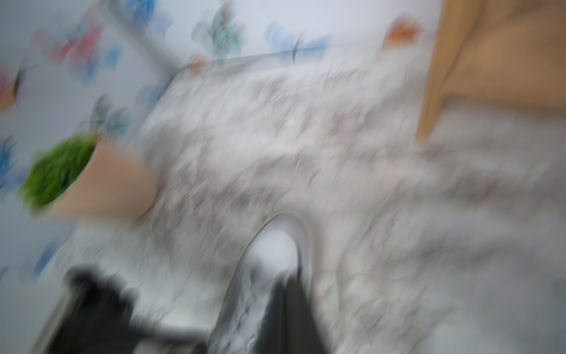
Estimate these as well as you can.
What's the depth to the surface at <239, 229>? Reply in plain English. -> 286 mm, roughly.
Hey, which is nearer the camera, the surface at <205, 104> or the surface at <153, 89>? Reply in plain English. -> The surface at <205, 104> is nearer.
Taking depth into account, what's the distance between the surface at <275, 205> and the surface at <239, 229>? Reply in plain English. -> Approximately 62 mm.
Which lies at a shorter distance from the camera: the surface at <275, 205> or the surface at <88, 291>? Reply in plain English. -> Pretty sure it's the surface at <88, 291>.
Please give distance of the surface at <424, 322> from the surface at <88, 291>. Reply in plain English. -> About 273 mm apart.
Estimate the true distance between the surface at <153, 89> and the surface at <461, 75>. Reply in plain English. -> approx 759 mm
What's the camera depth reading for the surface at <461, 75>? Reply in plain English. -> Depth: 175 mm.
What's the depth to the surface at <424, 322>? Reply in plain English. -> The depth is 172 mm.
